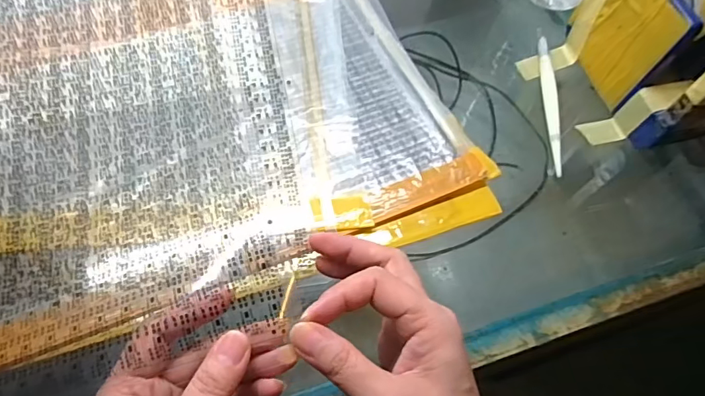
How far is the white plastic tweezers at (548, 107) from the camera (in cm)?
37.9
